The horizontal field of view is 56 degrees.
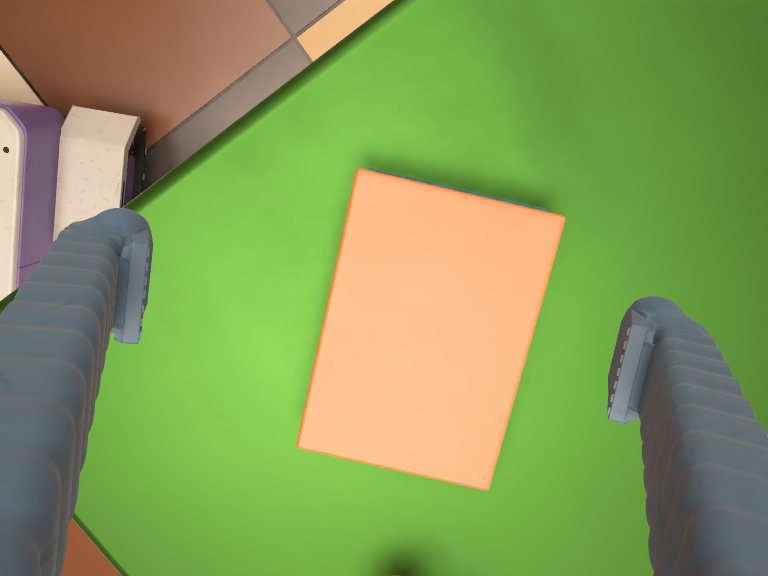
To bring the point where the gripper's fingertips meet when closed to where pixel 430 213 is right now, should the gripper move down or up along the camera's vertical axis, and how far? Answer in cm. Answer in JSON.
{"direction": "up", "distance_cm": 5.7}

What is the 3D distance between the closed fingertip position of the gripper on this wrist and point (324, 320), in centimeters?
19.1

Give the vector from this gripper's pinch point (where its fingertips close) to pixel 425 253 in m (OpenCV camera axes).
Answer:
(0.027, -0.031, 0.174)

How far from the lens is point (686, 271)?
0.51 meters

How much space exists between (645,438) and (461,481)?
11.97 inches

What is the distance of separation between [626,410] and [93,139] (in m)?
1.02

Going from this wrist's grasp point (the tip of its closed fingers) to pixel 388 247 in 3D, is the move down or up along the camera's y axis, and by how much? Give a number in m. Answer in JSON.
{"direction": "up", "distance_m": 0.035}

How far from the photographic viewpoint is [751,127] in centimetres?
49.2

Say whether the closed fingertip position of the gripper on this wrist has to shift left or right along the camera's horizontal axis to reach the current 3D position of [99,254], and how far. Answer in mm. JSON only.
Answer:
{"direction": "left", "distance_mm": 95}

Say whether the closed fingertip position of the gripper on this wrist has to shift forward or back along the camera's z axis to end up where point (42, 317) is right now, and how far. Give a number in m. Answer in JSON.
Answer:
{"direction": "back", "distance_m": 0.135}

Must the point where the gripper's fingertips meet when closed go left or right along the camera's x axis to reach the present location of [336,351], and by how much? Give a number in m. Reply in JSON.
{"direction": "left", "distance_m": 0.032}

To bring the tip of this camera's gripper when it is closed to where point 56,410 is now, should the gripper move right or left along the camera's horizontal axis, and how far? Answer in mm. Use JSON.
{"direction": "left", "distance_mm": 56}

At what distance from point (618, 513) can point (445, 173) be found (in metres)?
0.29

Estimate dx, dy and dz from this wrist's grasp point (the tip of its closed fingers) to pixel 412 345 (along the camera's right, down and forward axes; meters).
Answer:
(0.019, 0.031, 0.187)

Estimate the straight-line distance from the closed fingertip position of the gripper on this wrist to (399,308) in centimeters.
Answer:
18.3

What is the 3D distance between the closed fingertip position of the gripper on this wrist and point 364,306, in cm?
18.3

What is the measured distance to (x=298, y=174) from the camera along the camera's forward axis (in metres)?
0.51

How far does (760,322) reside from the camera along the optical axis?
52.0cm

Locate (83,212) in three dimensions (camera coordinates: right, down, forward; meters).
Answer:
(-0.462, -0.116, 1.115)

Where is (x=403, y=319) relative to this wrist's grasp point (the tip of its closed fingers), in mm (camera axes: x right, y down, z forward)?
(13, 13, 184)
